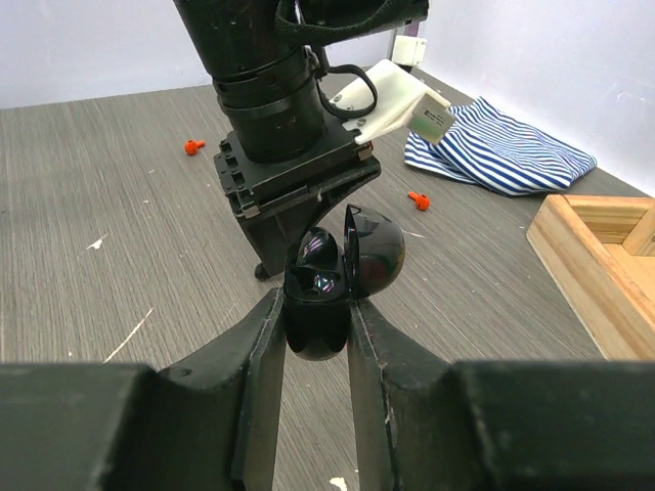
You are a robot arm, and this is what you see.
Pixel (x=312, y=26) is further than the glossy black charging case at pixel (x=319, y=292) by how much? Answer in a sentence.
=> I'd say 7 cm.
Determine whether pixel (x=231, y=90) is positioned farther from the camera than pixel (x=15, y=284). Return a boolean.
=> False
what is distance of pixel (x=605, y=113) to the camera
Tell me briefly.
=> Around 54 cm.
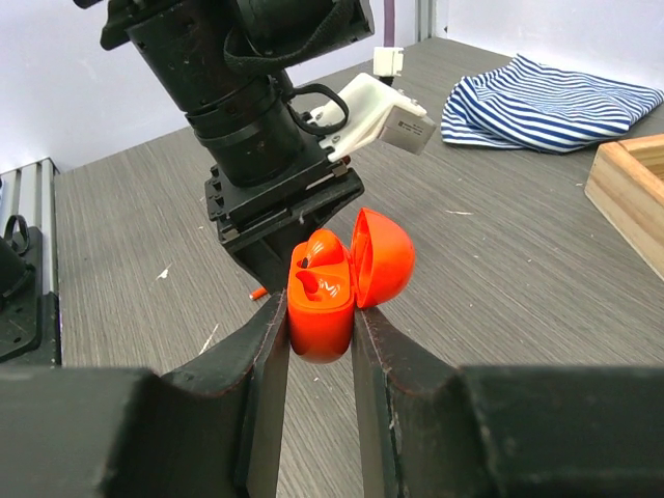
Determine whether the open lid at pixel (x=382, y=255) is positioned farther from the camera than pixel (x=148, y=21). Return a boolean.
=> False
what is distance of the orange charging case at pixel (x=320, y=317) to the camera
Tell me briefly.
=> Around 12 cm.
